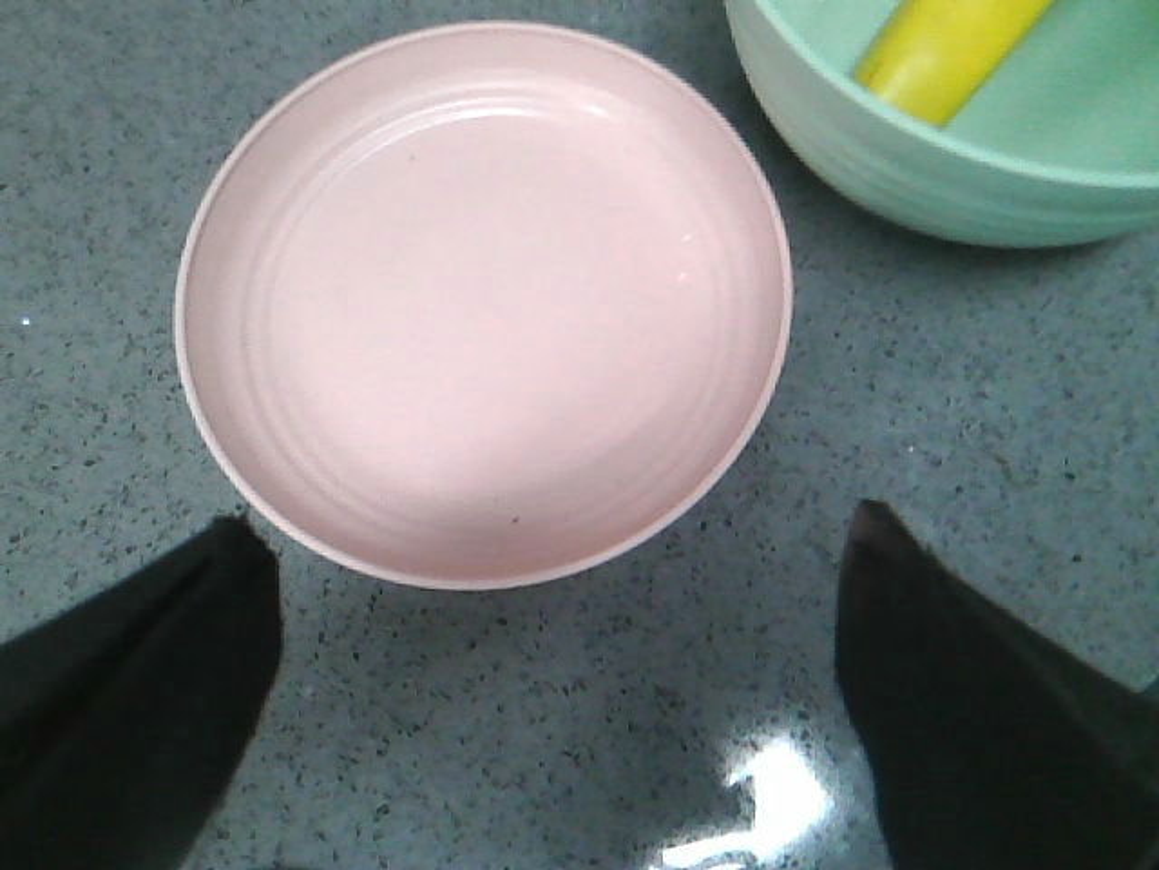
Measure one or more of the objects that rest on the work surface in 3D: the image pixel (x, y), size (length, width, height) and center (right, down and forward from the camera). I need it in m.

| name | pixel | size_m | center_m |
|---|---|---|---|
| pink plate | [473, 305] | [0.195, 0.190, 0.026] | [-0.030, -0.048, 0.298] |

